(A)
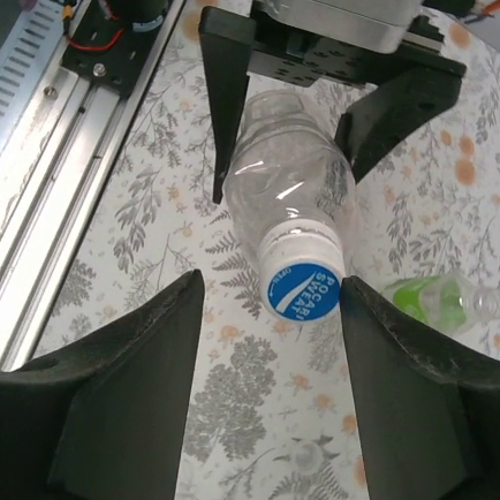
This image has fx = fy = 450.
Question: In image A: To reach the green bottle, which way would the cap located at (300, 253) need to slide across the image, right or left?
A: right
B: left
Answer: A

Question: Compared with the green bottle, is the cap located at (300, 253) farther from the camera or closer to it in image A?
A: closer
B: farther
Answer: A

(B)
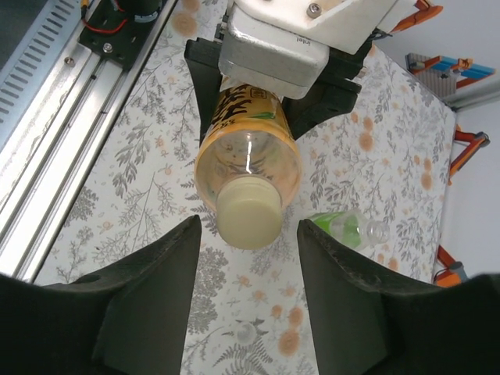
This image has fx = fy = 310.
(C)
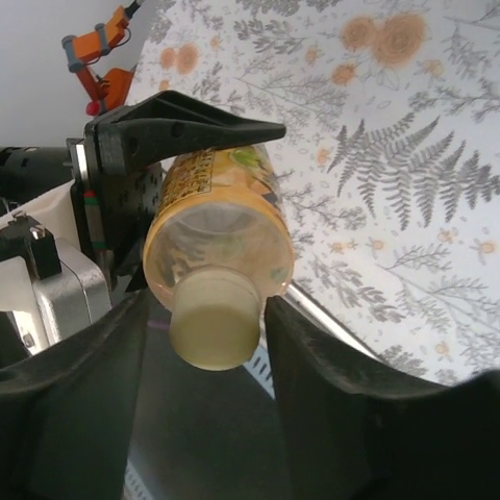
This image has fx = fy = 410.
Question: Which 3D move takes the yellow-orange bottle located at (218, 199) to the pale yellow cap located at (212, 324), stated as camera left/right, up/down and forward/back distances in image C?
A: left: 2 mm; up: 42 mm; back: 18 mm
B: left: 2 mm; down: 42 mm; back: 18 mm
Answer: B

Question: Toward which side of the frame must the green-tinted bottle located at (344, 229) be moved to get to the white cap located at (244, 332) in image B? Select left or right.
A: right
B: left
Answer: B

